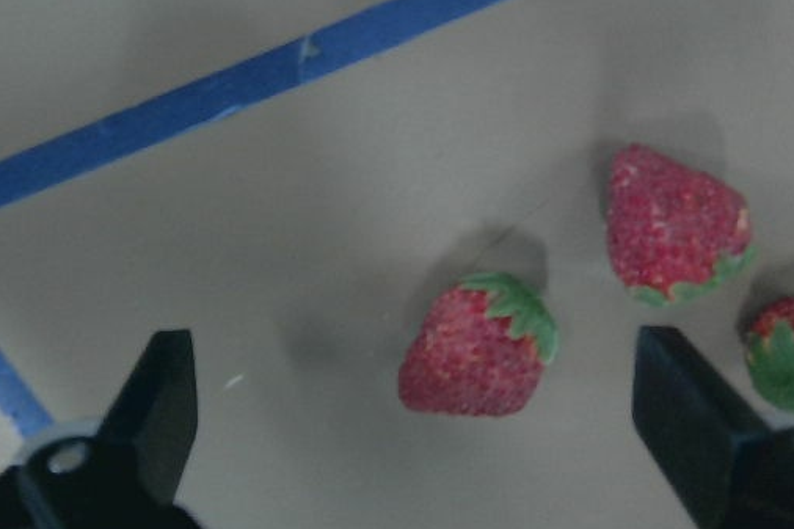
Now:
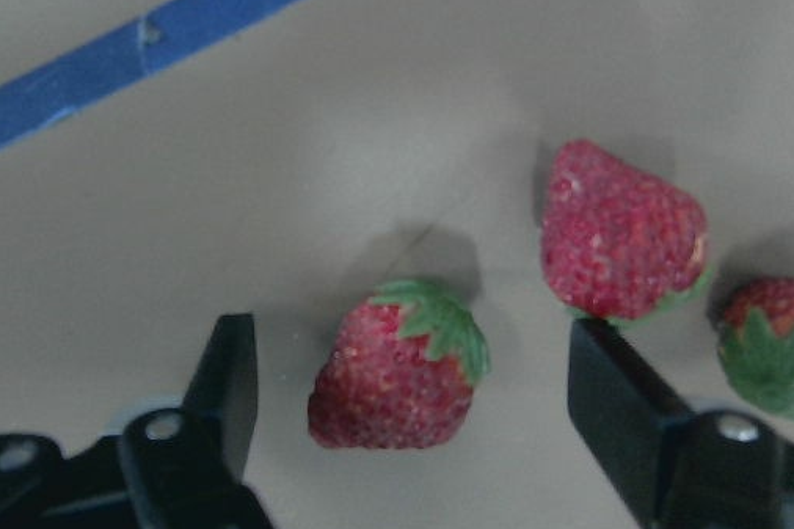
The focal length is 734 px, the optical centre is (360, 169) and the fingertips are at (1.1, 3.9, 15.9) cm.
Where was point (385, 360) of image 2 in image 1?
[473, 335]
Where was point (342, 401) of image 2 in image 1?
[433, 369]
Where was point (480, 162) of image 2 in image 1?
[559, 175]
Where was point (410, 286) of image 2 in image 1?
[494, 277]
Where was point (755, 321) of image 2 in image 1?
[781, 330]
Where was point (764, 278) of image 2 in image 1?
[789, 297]
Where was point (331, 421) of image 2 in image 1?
[421, 386]
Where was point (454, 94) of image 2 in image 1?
[544, 117]
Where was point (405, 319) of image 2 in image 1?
[491, 303]
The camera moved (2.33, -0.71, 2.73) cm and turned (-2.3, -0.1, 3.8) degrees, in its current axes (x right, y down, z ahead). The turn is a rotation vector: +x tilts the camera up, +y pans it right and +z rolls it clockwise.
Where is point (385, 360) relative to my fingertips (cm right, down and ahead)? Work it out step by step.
Same point in image 1: (473, 335)
Lens distortion: small
Without the rotation = (473, 335) rotated by (2.3, 0.1, -3.8) degrees = (483, 297)
Parallax in x = 483 - 385 = 98 px
Pixels from centre = 483 - 360 = 123 px
Depth = (focal length * move right - pixels from centre * move ahead) / parallax = (734 * 2.33 - 123 * 2.73) / 98 = (1710.22 - 335.79) / 98 = 1374.43 / 98 = 14.0 cm
Right of the camera = (x - centre x) * depth / focal length = (385 - 360) * 14.0 / 734 = 0.5 cm
Down from the camera = (y - centre y) * depth / focal length = (360 - 169) * 14.0 / 734 = 3.6 cm
Offset = (right, down, depth) - fingertips = (0.5, 3.6, 14.0) - (1.1, 3.9, 15.9) = (-0.6, -0.3, -1.9) cm
Between the fingers? yes
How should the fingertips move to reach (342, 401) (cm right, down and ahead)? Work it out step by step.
Same point in image 1: (433, 369)
Lens distortion: small
Without the rotation = (433, 369) rotated by (2.3, 0.1, -3.8) degrees = (446, 332)
Parallax in x = 446 - 342 = 104 px
Pixels from centre = 446 - 360 = 86 px
Depth = (focal length * move right - pixels from centre * move ahead) / parallax = (734 * 2.33 - 86 * 2.73) / 104 = (1710.22 - 234.78) / 104 = 1475.44 / 104 = 14.2 cm
Right of the camera = (x - centre x) * depth / focal length = (342 - 360) * 14.2 / 734 = -0.3 cm
Down from the camera = (y - centre y) * depth / focal length = (401 - 169) * 14.2 / 734 = 4.5 cm
Offset = (right, down, depth) - fingertips = (-0.3, 4.5, 14.2) - (1.1, 3.9, 15.9) = (-1.4, 0.6, -1.7) cm
Between the fingers? yes
